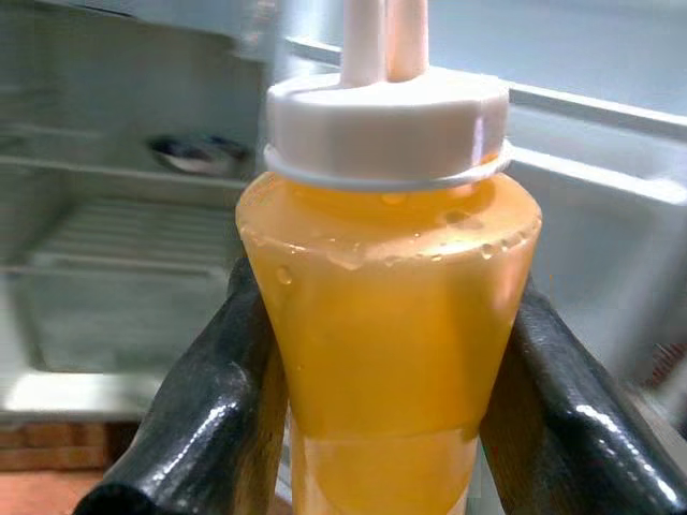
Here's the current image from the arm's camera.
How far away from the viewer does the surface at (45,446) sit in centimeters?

~76.4 centimeters

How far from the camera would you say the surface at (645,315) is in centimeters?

~34.1 centimeters

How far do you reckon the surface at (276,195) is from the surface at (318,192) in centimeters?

~0.8 centimeters

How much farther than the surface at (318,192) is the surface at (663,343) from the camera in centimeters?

~30.6 centimeters

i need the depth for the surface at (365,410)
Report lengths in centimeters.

~6.7 centimeters

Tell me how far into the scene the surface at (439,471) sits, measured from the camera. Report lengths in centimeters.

~7.4 centimeters

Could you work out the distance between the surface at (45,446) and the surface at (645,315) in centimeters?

~92.3 centimeters

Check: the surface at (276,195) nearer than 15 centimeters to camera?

yes

